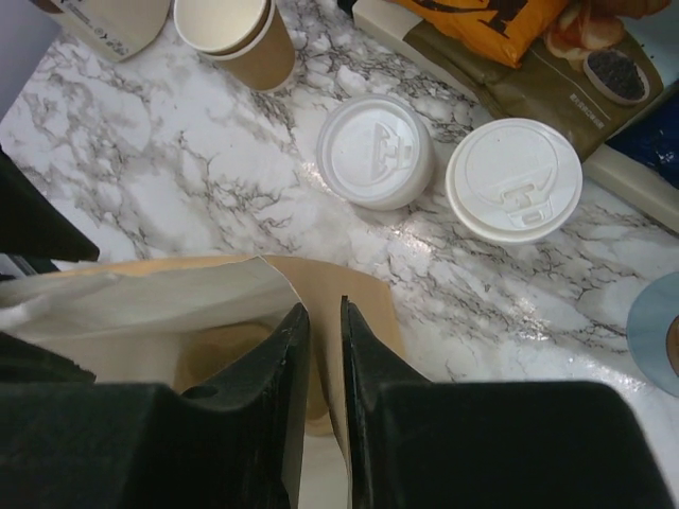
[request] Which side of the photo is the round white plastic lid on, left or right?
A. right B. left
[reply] A
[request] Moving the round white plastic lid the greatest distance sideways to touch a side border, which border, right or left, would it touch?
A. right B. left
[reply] B
